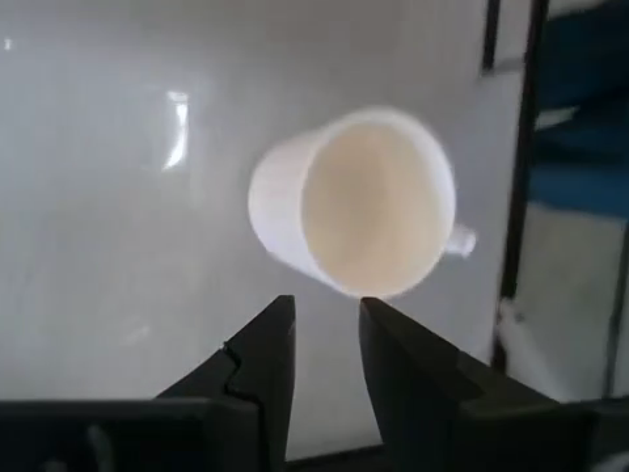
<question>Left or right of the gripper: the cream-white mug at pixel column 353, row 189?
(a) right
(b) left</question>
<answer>a</answer>
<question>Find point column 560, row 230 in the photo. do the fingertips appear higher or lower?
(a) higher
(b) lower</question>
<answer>b</answer>
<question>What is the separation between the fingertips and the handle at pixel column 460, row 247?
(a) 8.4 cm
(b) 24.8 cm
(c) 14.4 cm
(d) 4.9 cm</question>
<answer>b</answer>
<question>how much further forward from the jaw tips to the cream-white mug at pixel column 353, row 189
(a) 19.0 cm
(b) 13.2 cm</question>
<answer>a</answer>
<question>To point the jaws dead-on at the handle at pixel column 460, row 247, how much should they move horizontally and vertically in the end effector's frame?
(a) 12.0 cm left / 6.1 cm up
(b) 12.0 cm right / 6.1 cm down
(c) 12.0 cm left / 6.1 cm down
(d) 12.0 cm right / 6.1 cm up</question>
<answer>b</answer>
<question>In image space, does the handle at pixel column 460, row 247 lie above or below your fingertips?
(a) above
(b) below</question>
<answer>a</answer>
